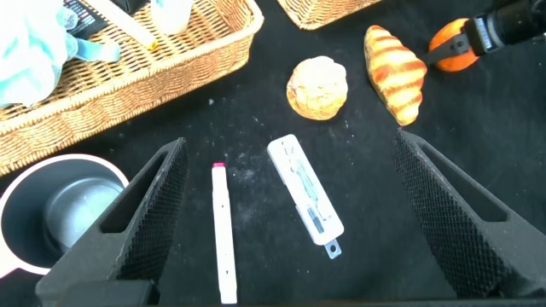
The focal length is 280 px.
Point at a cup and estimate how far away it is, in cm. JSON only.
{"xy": [60, 195], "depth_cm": 24.5}
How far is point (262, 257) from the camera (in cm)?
28.2
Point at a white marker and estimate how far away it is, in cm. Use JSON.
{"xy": [220, 195], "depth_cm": 27.8}
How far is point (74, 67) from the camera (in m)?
0.281
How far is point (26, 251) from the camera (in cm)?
19.9
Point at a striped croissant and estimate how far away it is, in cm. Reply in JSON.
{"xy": [397, 71], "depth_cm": 36.9}
